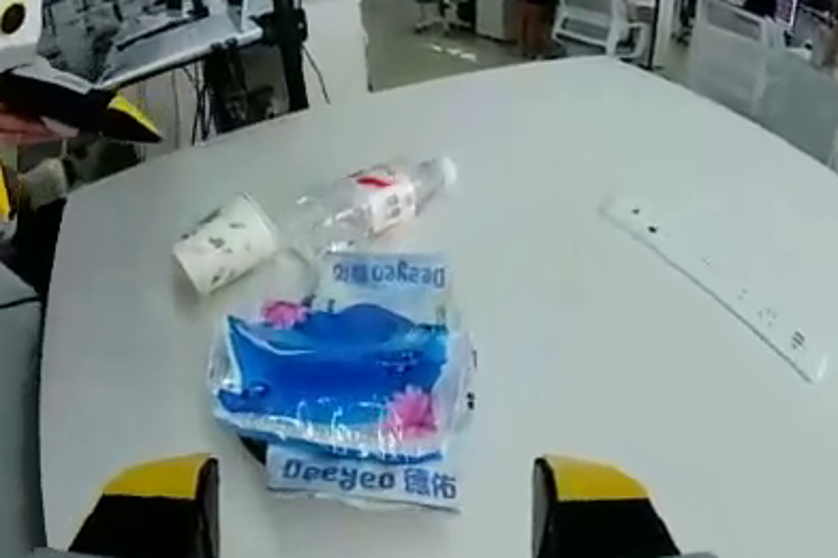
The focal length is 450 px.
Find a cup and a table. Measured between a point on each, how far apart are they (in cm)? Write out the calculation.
Cup: at (225, 246), depth ≈ 36.1 cm
Table: at (685, 467), depth ≈ 21.8 cm
Difference across the image ≈ 35.8 cm
Depth difference = 36.1 - 21.8 = 14.3 cm
Straight-line distance = √(difference across the image² + depth difference²) = √(35.8² + 14.3²) = 38.6 cm
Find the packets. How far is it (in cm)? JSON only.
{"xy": [347, 373], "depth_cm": 24.8}
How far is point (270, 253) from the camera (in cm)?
38.8
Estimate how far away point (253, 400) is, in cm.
24.0
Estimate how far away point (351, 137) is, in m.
0.607
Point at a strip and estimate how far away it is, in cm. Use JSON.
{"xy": [721, 283], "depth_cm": 33.5}
